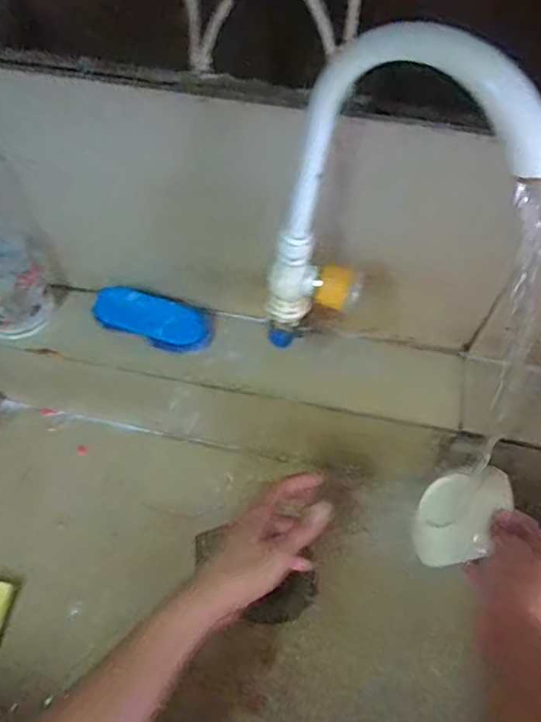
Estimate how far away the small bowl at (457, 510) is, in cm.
58.6
